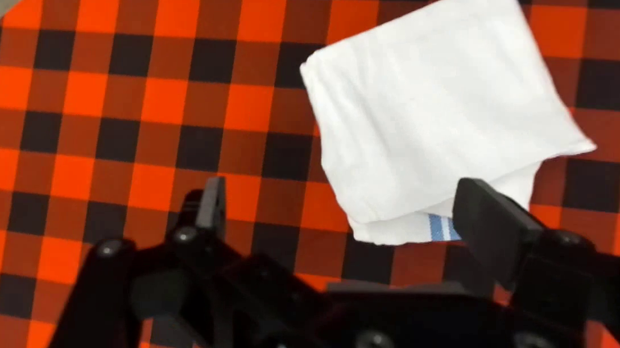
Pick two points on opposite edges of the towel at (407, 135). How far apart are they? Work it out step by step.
Actual size ≈ 19.2 cm
Opposite edges: (325, 170), (550, 76)
Size in pixels = √((550 - 325)² + (170 - 76)²) = 244 px
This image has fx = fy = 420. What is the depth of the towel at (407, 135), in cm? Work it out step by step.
Distance = focal length · actual size / size in pixels = 420 · 19.2 / 244 = 33.0 cm
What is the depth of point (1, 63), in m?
0.430
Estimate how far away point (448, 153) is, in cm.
35.2
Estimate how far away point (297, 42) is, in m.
0.381
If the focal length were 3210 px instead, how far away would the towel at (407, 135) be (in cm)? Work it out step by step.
Distance = focal length · actual size / size in pixels = 3210 · 19.2 / 244 = 252.6 cm
